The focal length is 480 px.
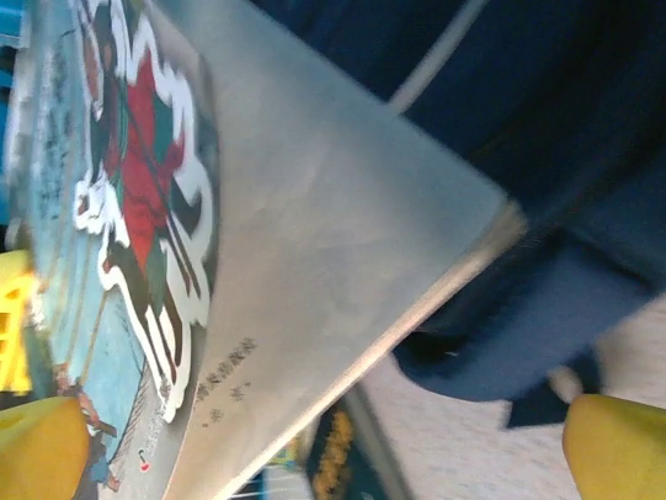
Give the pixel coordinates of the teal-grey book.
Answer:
(292,225)

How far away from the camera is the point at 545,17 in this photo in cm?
17.2

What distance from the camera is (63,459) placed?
8.5cm

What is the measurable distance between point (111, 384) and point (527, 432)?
8.21 inches

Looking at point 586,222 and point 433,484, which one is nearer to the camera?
point 586,222

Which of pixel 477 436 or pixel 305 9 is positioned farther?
pixel 305 9

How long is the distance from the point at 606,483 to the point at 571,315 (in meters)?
0.098

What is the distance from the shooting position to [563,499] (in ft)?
0.762

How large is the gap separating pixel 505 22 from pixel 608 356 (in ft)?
0.482

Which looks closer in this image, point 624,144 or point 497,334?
point 624,144

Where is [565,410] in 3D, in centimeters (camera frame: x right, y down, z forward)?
(10.1, 7.0, 21.3)

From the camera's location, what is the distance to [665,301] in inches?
7.58

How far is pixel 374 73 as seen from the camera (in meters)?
0.275

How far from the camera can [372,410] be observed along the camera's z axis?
16.23 inches

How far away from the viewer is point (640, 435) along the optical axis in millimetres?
74

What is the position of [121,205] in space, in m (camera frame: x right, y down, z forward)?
(-0.065, -0.014, 0.145)

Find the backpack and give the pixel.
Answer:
(561, 90)

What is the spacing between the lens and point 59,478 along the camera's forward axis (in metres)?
0.084

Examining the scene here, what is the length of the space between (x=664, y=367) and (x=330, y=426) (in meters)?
0.340
